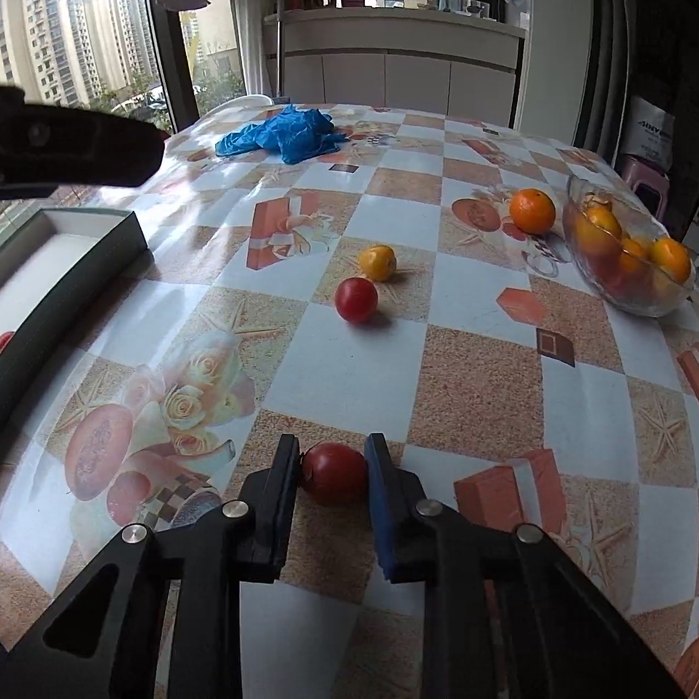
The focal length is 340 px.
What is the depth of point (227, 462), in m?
0.130
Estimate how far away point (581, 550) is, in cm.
9.4
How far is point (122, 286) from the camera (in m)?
0.205
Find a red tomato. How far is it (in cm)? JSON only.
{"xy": [336, 474], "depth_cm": 10.7}
